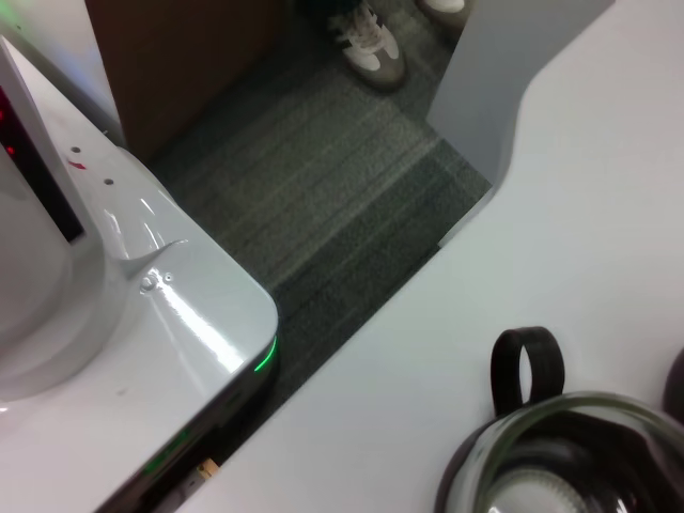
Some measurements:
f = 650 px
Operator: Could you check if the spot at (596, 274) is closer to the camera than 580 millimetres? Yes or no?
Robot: Yes.
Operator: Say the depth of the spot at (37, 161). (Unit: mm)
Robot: About 467 millimetres.
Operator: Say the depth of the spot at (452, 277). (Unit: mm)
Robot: About 233 millimetres.
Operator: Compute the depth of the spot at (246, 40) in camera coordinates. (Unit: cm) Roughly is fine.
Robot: About 104 centimetres.
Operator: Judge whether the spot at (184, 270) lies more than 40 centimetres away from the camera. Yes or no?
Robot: Yes.
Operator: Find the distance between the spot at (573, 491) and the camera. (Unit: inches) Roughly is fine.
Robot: About 8 inches.
